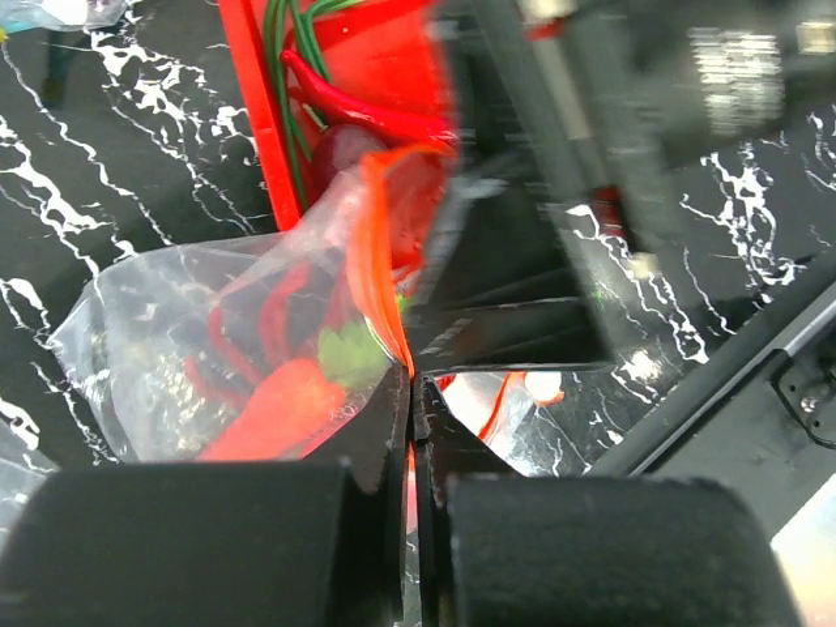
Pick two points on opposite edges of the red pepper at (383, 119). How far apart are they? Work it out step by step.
True size ≈ 10.6 cm
Endpoints: (297, 80), (440, 145)
Size in the image = √((440 − 297)² + (145 − 80)²) = 157 px
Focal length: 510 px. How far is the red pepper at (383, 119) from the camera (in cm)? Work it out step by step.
Distance = focal length × true size ÷ size in the image = 510 × 10.6 ÷ 157 = 34.4 cm
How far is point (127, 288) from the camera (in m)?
0.347
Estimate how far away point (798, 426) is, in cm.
44.7
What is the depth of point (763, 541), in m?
0.033
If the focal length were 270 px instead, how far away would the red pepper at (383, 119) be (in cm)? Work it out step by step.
Distance = focal length × true size ÷ size in the image = 270 × 10.6 ÷ 157 = 18.2 cm
